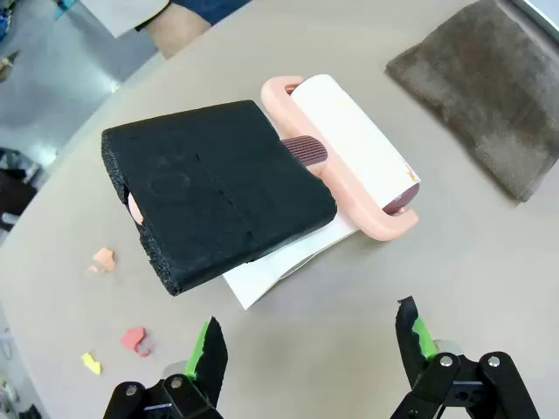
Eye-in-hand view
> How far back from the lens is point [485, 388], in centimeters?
7.2 cm
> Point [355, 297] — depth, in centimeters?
22.9 cm
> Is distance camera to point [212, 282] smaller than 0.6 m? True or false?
True
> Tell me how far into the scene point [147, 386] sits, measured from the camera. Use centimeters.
24.5 cm
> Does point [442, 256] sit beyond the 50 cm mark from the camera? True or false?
False
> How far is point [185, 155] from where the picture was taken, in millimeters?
132 mm
